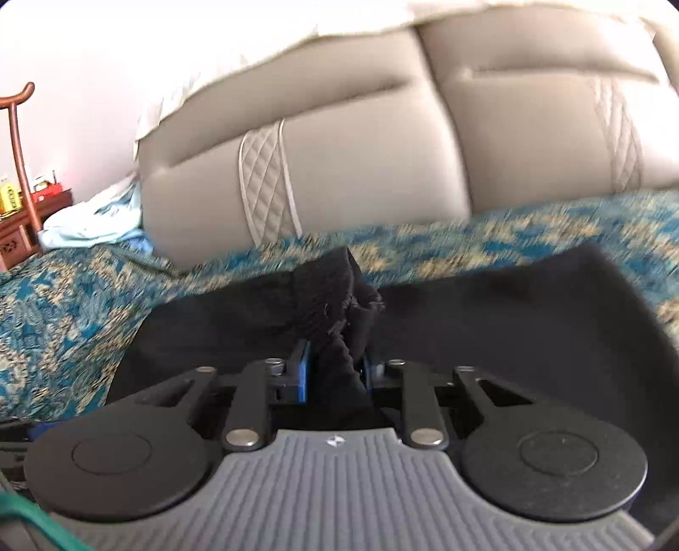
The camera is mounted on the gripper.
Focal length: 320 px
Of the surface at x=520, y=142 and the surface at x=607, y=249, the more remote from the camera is the surface at x=520, y=142.
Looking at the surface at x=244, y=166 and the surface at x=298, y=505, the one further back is the surface at x=244, y=166.
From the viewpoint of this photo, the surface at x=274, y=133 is 53 cm away.
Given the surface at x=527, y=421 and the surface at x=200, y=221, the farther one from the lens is the surface at x=200, y=221.
